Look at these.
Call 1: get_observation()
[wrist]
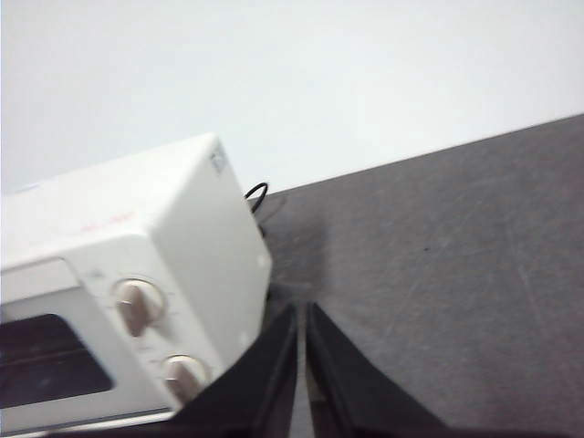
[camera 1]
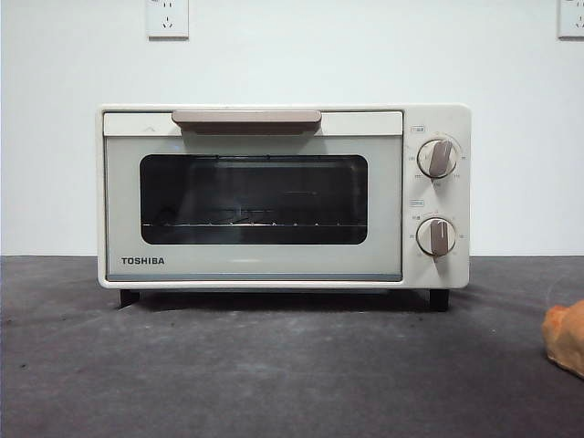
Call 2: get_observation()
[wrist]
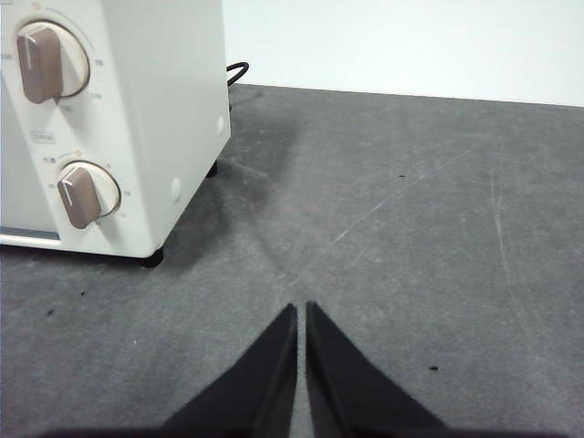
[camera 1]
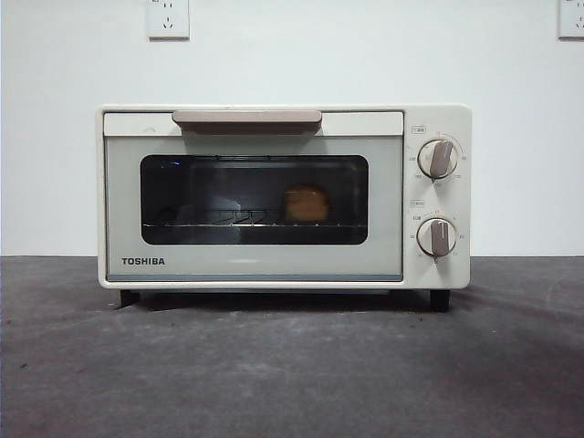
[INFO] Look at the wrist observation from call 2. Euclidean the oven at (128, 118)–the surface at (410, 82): 54.6 centimetres
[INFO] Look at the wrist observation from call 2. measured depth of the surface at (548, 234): 36.4 centimetres
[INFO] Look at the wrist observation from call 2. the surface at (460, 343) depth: 26.0 centimetres
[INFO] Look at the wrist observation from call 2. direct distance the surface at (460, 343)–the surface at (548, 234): 16.9 centimetres
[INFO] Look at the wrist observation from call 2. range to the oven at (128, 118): 22.2 centimetres
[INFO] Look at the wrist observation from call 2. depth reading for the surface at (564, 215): 38.9 centimetres
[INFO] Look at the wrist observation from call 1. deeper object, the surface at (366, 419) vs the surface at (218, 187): the surface at (218, 187)
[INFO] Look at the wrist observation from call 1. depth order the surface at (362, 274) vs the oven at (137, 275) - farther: the surface at (362, 274)
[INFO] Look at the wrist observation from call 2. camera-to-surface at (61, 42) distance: 19.8 centimetres
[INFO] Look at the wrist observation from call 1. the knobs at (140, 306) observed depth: 27.8 centimetres
